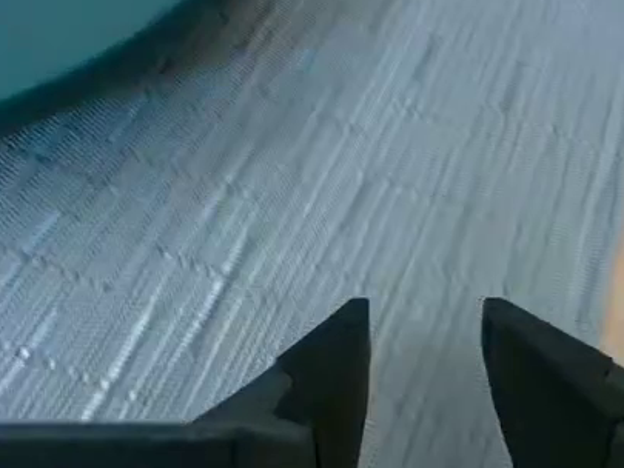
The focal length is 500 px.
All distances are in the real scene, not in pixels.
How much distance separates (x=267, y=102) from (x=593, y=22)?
120 millimetres

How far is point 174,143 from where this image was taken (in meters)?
0.15

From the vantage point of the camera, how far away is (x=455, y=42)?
0.16 metres

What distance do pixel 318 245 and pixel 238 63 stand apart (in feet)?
0.21

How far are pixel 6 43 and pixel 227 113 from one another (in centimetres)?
6.4

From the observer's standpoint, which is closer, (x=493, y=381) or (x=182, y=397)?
(x=493, y=381)

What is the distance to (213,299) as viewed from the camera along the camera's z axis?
0.13 m

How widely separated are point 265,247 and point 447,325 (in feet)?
0.18

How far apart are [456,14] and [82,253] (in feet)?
0.46

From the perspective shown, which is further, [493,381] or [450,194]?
[450,194]

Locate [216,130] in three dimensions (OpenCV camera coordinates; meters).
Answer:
(-0.028, -0.031, 0.152)

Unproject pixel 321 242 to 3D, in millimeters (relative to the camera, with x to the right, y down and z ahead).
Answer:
(3, 2, 139)

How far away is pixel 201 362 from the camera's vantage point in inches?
5.06

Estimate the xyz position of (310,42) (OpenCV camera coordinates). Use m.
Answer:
(0.000, -0.062, 0.163)

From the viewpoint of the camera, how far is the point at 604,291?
0.433 feet

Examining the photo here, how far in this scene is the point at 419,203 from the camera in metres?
0.14

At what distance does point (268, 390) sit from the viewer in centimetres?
6.6

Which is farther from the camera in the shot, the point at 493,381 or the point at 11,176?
the point at 11,176

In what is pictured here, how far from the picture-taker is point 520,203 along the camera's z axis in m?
0.14

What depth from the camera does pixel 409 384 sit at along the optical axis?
0.13m

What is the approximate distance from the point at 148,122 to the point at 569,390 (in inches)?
5.26
